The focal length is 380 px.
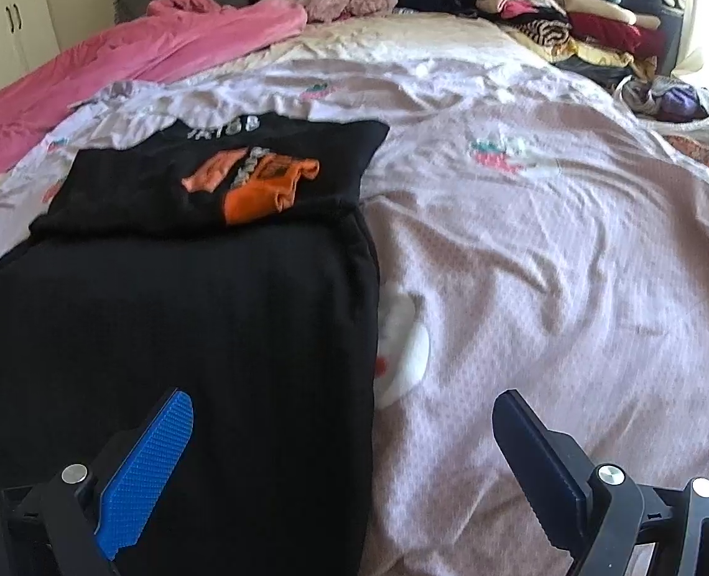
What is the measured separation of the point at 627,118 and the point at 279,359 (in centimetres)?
62.3

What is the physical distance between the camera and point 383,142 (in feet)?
1.211

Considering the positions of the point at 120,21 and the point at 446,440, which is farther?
the point at 120,21

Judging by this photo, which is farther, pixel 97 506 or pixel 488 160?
pixel 488 160

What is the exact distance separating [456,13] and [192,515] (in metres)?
1.890

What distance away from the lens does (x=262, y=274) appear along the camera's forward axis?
0.793 ft

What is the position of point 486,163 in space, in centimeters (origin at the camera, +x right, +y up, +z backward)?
(12.8, 12.1, -34.1)

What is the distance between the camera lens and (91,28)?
171.8 centimetres

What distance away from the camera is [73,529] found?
0.144 ft

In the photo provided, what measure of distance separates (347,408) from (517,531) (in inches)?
4.01

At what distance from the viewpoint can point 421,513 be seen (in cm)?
13.9

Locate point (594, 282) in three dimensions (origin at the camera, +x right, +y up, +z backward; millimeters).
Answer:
(166, 4, -226)

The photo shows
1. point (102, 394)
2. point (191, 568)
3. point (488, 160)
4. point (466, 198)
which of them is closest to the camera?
point (191, 568)

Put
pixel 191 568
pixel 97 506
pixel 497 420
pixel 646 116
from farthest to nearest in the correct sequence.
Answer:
pixel 646 116
pixel 191 568
pixel 497 420
pixel 97 506

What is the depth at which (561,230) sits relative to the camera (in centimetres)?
25.9

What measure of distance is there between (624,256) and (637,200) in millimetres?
95

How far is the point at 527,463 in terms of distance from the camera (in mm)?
84

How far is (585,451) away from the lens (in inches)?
5.64

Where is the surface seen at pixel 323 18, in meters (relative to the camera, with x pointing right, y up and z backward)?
(-0.124, 1.145, -1.322)

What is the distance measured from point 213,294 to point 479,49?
37.36 inches

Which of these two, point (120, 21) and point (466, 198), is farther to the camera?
point (120, 21)

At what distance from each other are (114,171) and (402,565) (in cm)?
44.2

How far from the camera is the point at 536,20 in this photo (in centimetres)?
116.6
